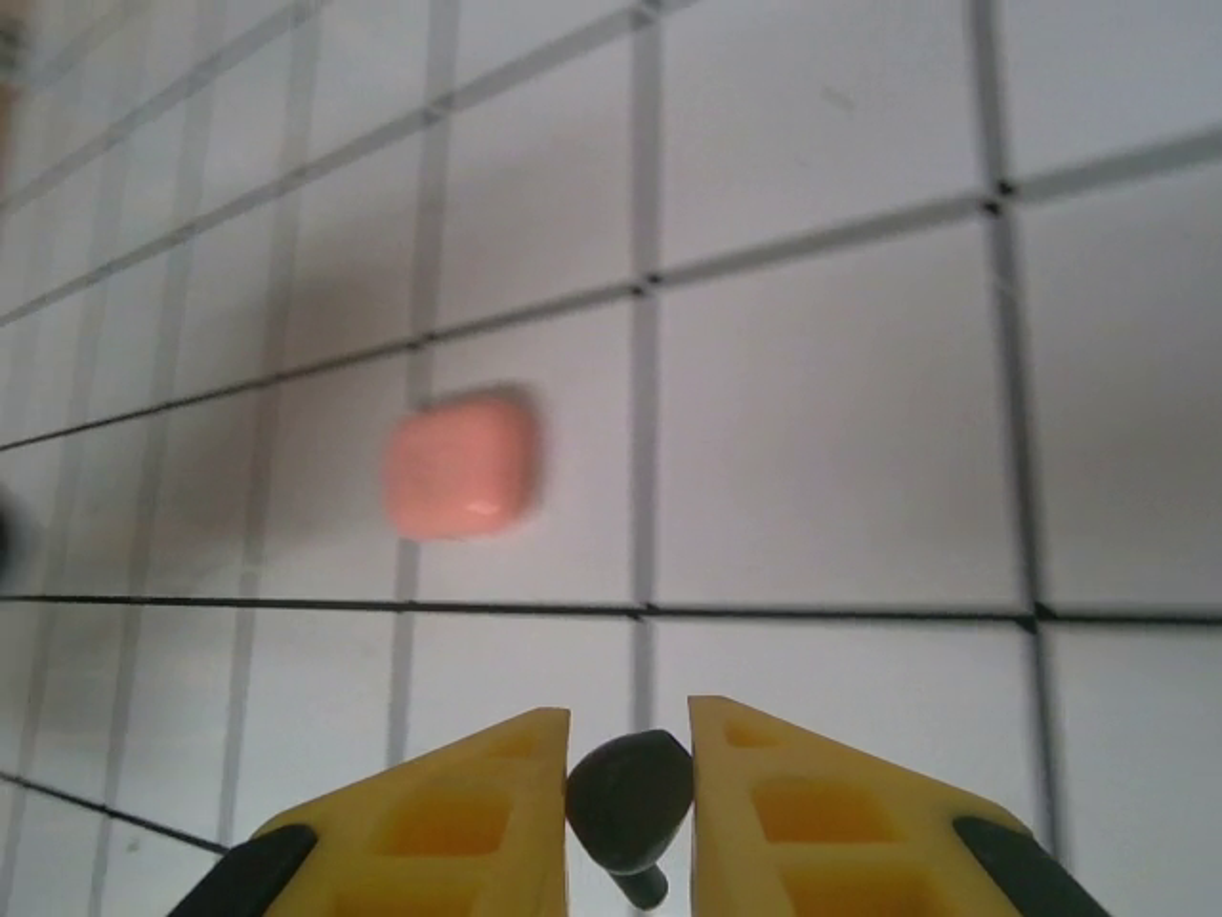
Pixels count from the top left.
Where is the black earbud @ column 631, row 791 relative to the tile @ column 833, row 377 in the image, left or right?
Options: right | left
=> left
If the gripper picked up the black earbud, would it bring it closer to the camera or farther from the camera to place it at the tile?
Options: closer | farther
=> farther
When the black earbud is moved to the tile, is the motion up or down in the image?
Options: down | up
=> up
